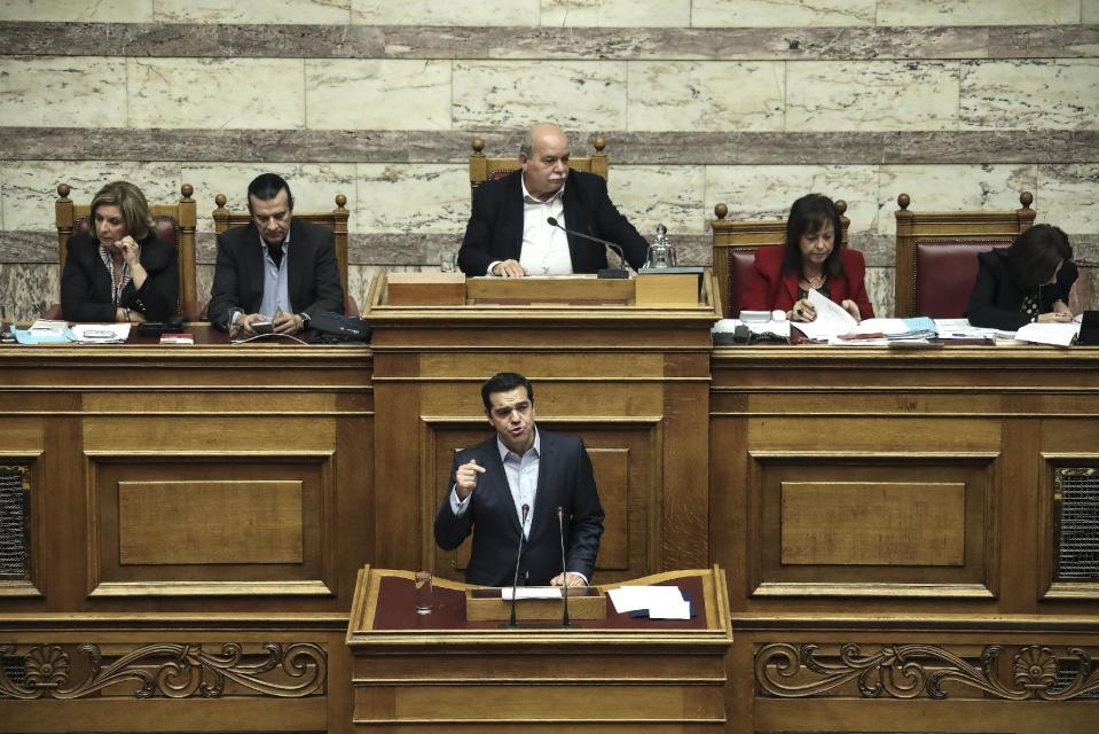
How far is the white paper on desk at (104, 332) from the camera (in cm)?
1034.4
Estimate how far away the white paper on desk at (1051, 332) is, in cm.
996.1
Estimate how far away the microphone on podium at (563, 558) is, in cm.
824.6
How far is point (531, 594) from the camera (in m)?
8.31
